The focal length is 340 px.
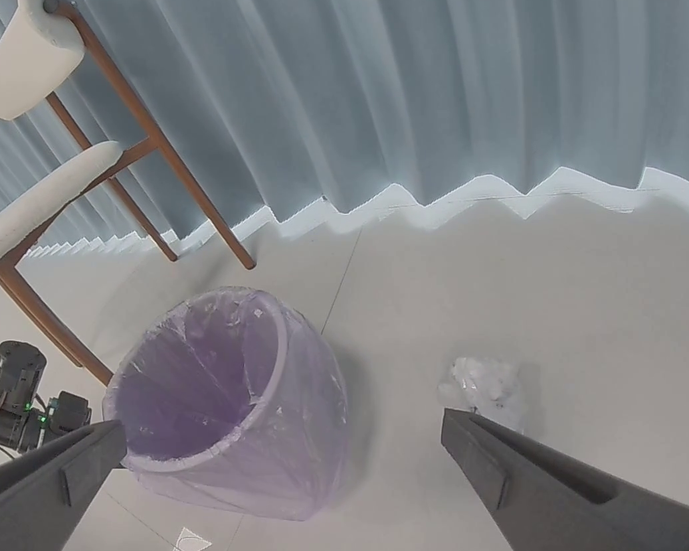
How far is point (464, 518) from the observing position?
1.174 ft

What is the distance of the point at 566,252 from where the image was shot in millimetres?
581

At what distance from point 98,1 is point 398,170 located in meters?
0.819

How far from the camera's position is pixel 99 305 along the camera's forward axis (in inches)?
38.18

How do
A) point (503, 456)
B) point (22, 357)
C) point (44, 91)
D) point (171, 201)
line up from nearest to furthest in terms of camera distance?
point (503, 456) < point (22, 357) < point (44, 91) < point (171, 201)

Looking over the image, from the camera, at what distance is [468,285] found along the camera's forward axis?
607 mm

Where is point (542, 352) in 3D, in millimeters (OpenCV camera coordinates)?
(292, 113, 476)

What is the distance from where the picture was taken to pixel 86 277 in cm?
116.6

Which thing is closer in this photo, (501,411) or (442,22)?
(501,411)

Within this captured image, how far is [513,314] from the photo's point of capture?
0.536 m

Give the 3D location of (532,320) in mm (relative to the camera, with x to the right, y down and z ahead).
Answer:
(296, 71, 516)

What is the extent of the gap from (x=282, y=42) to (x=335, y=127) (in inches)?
8.13

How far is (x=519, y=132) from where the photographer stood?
596mm

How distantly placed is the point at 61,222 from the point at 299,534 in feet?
5.696

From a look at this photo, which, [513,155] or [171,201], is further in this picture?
[171,201]

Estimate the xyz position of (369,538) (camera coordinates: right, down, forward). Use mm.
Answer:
(42, 322, 369)

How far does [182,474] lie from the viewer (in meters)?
0.249

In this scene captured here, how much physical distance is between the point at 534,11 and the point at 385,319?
1.895 feet

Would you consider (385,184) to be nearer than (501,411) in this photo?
No

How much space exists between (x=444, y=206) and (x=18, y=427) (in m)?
0.850

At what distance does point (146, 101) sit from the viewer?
27.51 inches

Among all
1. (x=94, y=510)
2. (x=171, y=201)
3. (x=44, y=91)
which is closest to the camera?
(x=94, y=510)
